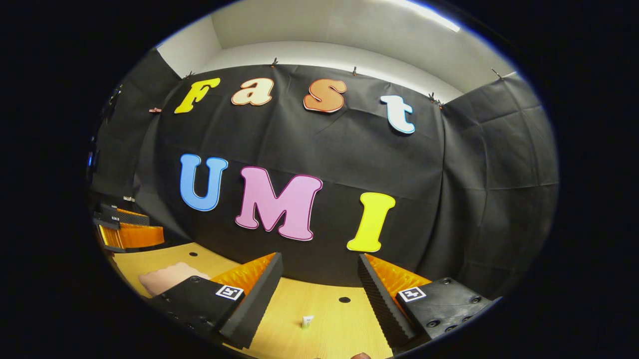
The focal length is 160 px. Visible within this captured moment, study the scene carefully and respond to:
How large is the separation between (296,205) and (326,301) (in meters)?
0.535

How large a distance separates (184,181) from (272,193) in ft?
1.736

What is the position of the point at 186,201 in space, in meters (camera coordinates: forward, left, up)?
(0.626, 0.722, -0.108)

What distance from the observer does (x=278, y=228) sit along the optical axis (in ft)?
2.098

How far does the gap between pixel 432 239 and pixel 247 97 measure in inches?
50.09

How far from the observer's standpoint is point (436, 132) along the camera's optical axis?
65.8cm

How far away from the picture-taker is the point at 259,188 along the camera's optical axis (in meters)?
0.637

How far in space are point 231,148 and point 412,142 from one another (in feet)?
2.799

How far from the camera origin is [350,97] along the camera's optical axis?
663 mm

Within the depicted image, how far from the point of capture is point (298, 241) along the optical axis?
643 mm

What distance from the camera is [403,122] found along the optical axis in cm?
64.6

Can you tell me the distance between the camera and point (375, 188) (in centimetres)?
64.2

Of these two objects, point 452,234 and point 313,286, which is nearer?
point 452,234

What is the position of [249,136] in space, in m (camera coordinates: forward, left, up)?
(0.651, 0.327, 0.249)

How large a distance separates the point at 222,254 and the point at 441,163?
1.326 meters

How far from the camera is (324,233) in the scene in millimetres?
640

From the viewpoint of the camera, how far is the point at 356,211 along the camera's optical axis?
63.9 cm

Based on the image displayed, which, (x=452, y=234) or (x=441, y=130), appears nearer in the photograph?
(x=452, y=234)

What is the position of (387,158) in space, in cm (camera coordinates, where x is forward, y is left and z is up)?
(64.7, -29.1, 12.8)

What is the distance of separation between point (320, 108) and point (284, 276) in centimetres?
95.9
